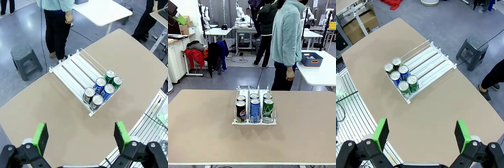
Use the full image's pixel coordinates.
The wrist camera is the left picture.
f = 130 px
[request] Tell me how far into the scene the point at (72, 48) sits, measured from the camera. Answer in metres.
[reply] 2.07
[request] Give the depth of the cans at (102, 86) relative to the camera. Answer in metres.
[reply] 0.61
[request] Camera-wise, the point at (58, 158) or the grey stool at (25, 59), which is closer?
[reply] point at (58, 158)
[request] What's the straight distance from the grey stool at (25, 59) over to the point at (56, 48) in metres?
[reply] 0.43
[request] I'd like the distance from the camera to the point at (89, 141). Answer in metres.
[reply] 0.61
